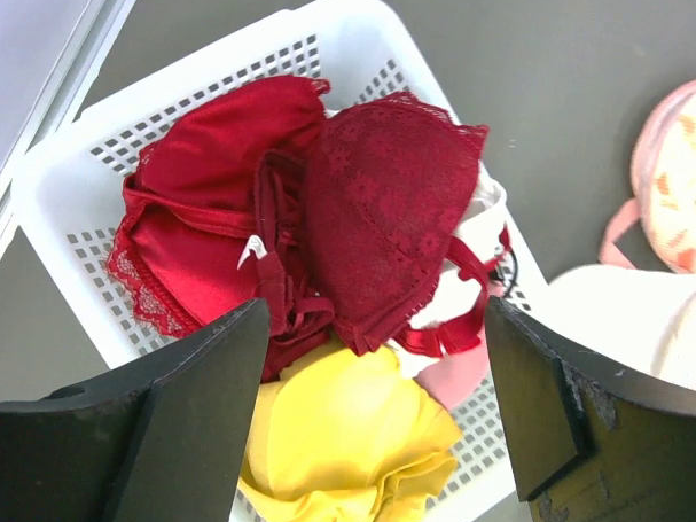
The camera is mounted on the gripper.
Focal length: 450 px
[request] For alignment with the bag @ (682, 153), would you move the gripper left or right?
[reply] Right
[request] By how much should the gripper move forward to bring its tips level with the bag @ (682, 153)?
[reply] 25.6 centimetres
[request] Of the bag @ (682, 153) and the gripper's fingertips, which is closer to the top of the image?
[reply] The bag @ (682, 153)
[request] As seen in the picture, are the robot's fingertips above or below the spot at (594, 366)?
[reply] Above
